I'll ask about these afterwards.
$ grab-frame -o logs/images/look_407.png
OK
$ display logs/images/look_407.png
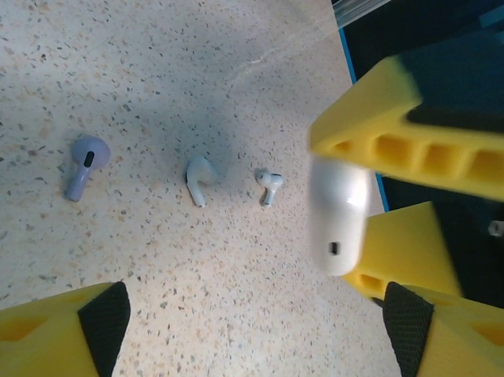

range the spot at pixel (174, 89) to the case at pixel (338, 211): 155 mm.
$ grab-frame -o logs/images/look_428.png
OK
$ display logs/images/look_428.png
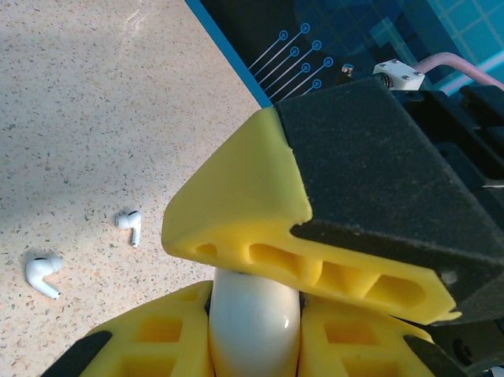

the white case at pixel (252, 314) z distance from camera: 61 mm.
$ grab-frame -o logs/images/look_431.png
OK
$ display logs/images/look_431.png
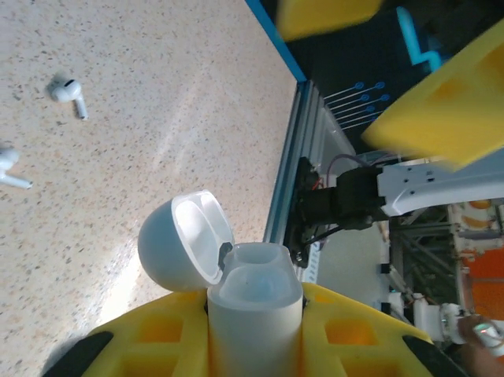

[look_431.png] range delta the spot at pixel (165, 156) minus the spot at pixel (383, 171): -111 mm.
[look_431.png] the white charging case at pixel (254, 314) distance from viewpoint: 58 mm.
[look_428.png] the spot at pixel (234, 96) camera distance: 526 mm.
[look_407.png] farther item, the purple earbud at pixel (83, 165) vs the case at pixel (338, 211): The purple earbud.
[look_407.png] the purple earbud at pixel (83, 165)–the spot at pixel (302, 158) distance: 242 mm.
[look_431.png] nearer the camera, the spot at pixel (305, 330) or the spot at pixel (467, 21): The spot at pixel (305, 330).
